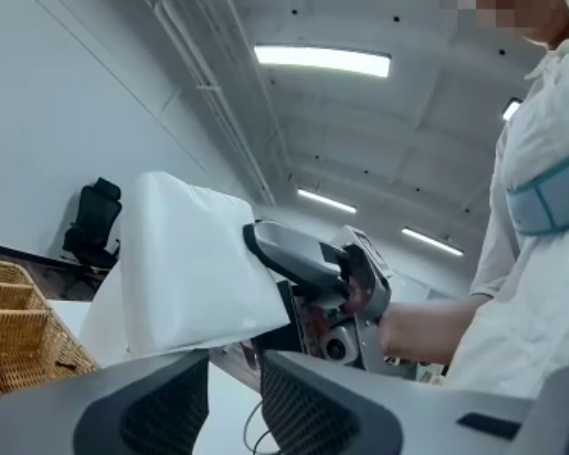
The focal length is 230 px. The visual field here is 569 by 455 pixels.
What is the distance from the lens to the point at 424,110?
102.03 inches

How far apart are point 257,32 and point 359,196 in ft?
12.345

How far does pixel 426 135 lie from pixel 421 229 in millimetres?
2759

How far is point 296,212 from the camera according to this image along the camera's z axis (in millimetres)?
5603

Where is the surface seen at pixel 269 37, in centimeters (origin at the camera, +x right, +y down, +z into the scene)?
(-9.2, -232.3, 241.2)

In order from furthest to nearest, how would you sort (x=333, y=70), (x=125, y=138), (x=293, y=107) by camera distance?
(x=293, y=107) → (x=333, y=70) → (x=125, y=138)

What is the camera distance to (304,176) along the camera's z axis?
5.371m

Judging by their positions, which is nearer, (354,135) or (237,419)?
(237,419)

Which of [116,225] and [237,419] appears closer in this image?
[237,419]

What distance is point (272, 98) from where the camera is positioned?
12.039 ft

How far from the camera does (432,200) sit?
430.2 centimetres

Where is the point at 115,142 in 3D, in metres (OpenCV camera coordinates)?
(-1.757, -0.950, 1.981)

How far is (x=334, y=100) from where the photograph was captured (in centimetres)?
321.4

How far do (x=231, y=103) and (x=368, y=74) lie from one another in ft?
6.831

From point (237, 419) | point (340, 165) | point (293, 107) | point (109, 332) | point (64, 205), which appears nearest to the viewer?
point (109, 332)

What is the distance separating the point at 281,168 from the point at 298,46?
333.8cm

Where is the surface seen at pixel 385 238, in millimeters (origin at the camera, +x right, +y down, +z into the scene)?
(2275, 239, 5160)

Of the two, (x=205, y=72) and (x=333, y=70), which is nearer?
(x=205, y=72)

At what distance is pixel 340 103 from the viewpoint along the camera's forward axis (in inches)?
126.87

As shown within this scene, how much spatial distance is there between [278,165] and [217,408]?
4.880 meters

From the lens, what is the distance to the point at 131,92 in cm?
195.0

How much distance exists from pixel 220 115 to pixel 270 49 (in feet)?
4.444

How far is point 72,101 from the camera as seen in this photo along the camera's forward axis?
1413mm
